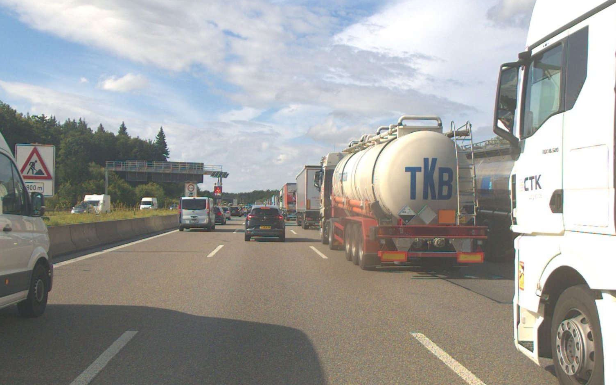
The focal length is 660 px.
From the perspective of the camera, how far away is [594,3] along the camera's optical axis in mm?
5345

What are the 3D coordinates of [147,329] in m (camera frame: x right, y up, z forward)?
(-2.01, -1.63, 8.16)

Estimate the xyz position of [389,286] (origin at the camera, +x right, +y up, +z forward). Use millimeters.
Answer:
(1642, -1804, 13285)

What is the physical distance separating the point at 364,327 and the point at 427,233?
639 centimetres

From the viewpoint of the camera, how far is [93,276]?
14180mm

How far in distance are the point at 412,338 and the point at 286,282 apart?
5735mm

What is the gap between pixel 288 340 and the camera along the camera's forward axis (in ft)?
25.0

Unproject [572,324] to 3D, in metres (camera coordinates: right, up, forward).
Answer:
(2.26, -1.08, 5.72)

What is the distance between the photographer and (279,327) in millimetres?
8354

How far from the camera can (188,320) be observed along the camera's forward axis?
343 inches

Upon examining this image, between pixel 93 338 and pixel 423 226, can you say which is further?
pixel 423 226

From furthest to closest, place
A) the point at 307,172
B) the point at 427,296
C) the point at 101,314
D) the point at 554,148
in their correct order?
the point at 307,172
the point at 427,296
the point at 101,314
the point at 554,148

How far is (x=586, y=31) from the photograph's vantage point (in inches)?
208

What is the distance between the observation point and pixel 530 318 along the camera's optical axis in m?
6.45

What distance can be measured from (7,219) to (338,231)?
15617 mm

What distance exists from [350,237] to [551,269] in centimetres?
1352

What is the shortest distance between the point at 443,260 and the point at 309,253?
5.66 meters

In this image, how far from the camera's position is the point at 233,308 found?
9993mm

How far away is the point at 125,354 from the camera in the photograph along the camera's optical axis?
6751mm

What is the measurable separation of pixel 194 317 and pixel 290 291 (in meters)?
3.04

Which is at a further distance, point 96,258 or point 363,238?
point 96,258

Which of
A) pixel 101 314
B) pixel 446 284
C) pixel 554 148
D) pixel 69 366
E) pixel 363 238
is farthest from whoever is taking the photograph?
pixel 363 238

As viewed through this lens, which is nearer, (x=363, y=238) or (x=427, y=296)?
(x=427, y=296)
